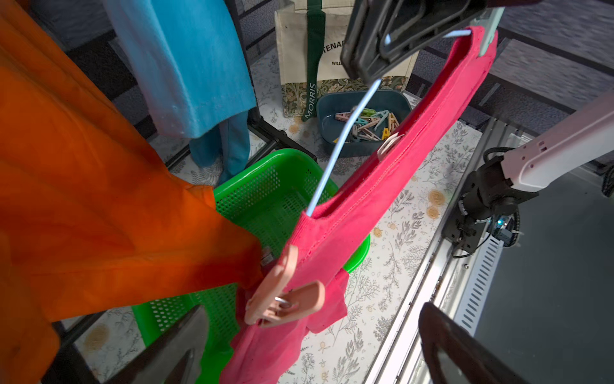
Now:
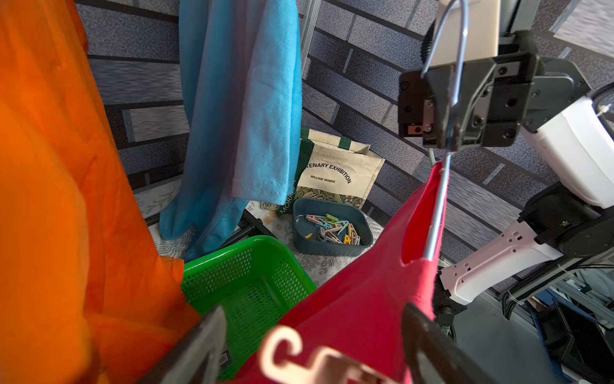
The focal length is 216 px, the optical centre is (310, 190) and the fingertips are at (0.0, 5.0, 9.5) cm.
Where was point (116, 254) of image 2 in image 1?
[130, 200]
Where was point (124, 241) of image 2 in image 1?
[133, 187]
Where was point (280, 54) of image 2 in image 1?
out of view
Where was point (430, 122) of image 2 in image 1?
out of view
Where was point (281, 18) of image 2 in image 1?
out of view
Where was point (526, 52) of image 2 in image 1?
out of view
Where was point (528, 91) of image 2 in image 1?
out of view
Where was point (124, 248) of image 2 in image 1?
[134, 193]
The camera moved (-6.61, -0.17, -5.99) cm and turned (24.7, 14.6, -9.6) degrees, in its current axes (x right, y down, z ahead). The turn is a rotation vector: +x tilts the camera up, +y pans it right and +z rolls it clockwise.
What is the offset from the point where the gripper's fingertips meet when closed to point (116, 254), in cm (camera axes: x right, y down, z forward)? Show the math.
Match in image 1: (130, 200)
Lens distortion: small
Without the rotation = (130, 200) rotated by (-24.7, -14.6, 9.6) degrees = (-31, 270)
Disparity in x = -31 − 116 = -147 px
Pixels from centre = -31 − 310 = -341 px
Depth = (focal length × move right − pixels from centre × move ahead) / disparity = (216 × (-6.61) − (-341) × (-5.99)) / (-147) = (-1427.76 − 2042.59) / (-147) = -3470.35 / (-147) = 23.6 cm
Right of the camera ≈ -21.2 cm
Down from the camera ≈ 6.5 cm
Offset = (right, down, depth) − fingertips = (-21.2, 6.5, 23.6) − (0.0, 5.0, 9.5) = (-21.2, 1.5, 14.1) cm
Is that point where the fingertips would close? no
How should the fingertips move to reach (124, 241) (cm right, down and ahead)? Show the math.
Match in image 1: (133, 187)
Lens distortion: small
Without the rotation = (133, 187) rotated by (-24.7, -14.6, 9.6) degrees = (-11, 252)
Disparity in x = -11 − 124 = -135 px
Pixels from centre = -11 − 310 = -321 px
Depth = (focal length × move right − pixels from centre × move ahead) / disparity = (216 × (-6.61) − (-321) × (-5.99)) / (-135) = (-1427.76 − 1922.79) / (-135) = -3350.55 / (-135) = 24.8 cm
Right of the camera ≈ -21.4 cm
Down from the camera ≈ 5.5 cm
Offset = (right, down, depth) − fingertips = (-21.4, 5.5, 24.8) − (0.0, 5.0, 9.5) = (-21.4, 0.5, 15.3) cm
Is that point where the fingertips would close? no
